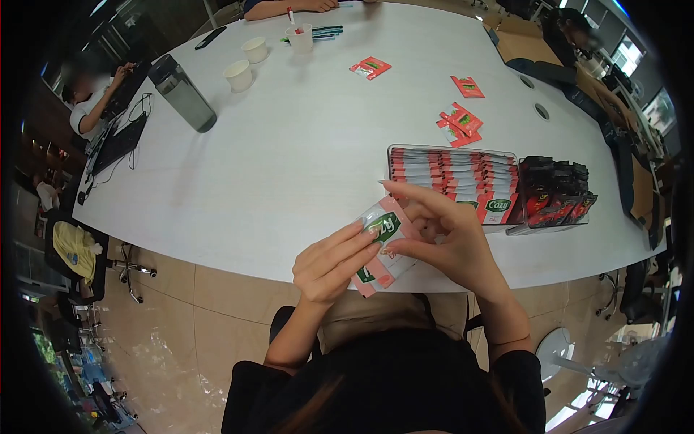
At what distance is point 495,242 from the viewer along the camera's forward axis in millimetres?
312

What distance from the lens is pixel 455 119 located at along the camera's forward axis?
36.4cm

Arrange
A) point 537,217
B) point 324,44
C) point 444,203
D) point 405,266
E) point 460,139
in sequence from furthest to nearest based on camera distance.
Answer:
point 324,44, point 460,139, point 537,217, point 405,266, point 444,203

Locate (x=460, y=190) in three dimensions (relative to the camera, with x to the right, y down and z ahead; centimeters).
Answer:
(14.4, -3.4, 26.6)

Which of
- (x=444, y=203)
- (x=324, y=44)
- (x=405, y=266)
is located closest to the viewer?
(x=444, y=203)

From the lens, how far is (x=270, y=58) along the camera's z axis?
0.46m

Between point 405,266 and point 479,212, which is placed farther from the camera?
point 479,212

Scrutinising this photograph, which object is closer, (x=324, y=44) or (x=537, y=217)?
(x=537, y=217)

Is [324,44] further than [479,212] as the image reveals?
Yes

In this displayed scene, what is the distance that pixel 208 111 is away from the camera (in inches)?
14.58

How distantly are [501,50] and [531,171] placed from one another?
1.933 feet

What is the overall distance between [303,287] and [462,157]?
25.8 centimetres

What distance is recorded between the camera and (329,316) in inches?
19.12

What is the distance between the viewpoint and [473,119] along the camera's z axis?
36.1cm

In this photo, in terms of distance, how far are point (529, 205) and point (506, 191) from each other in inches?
2.22

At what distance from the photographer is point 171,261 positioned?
41.06 inches

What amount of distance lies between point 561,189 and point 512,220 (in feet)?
0.36

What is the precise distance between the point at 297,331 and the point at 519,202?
39.1cm

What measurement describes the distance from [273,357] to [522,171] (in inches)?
19.73

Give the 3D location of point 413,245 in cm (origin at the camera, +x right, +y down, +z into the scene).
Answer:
(5.8, 2.8, 19.9)

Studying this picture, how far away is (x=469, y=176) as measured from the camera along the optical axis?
10.46 inches

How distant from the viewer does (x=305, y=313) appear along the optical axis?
0.28 metres

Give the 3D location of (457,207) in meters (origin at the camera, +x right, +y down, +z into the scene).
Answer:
(0.091, -0.007, 0.174)
